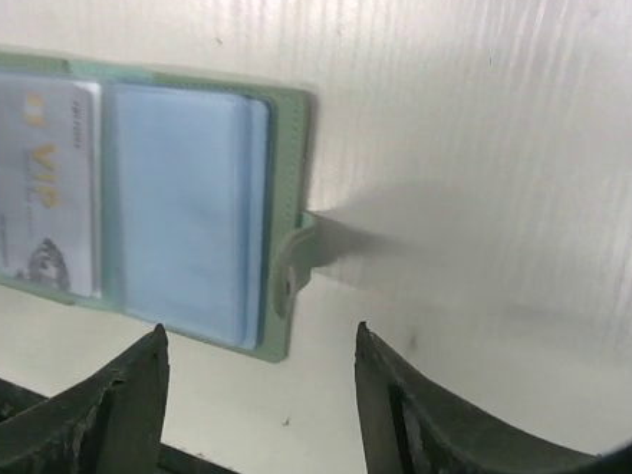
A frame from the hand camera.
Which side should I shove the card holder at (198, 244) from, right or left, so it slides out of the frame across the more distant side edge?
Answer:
left
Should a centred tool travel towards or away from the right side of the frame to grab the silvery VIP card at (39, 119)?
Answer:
away from
